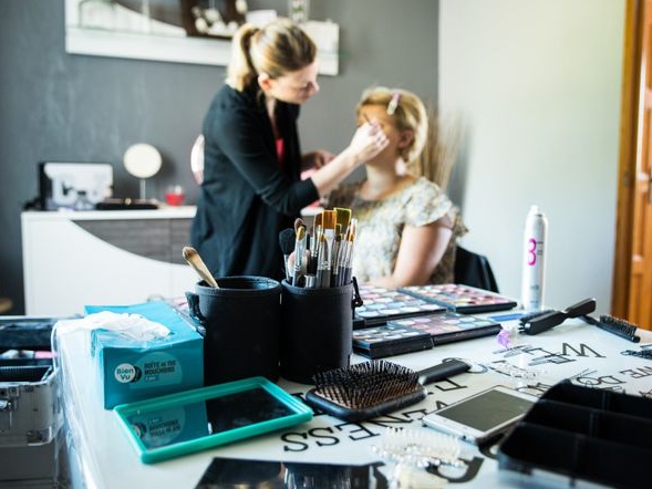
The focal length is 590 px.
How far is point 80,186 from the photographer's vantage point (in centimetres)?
289

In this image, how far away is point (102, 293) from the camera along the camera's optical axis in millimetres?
2765

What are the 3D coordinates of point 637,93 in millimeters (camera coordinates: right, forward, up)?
(1308, 2477, 636)

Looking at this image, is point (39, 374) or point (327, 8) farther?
point (327, 8)

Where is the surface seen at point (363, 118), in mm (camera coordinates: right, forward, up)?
(127, 1988, 425)

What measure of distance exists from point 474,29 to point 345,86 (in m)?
0.82

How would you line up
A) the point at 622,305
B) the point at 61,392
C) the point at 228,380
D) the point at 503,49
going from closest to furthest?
the point at 228,380
the point at 61,392
the point at 622,305
the point at 503,49

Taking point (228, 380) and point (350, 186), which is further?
point (350, 186)

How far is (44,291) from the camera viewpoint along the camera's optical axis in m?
2.69

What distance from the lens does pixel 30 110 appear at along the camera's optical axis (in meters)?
2.97

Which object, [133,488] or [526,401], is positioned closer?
[133,488]

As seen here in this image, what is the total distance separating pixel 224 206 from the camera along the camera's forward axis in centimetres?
173

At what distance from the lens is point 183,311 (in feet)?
3.35

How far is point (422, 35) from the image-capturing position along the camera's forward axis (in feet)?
12.4

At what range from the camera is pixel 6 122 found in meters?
2.94

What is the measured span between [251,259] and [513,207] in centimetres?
192

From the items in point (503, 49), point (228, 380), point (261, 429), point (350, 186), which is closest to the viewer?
point (261, 429)

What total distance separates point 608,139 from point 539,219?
1.59m

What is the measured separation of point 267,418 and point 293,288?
195 millimetres

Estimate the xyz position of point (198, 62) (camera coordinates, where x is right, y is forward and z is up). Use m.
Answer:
(-0.70, 3.23, 1.00)

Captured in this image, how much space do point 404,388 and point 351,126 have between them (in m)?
2.99

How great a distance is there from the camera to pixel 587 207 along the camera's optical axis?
8.79 feet

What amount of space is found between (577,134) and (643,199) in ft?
2.28
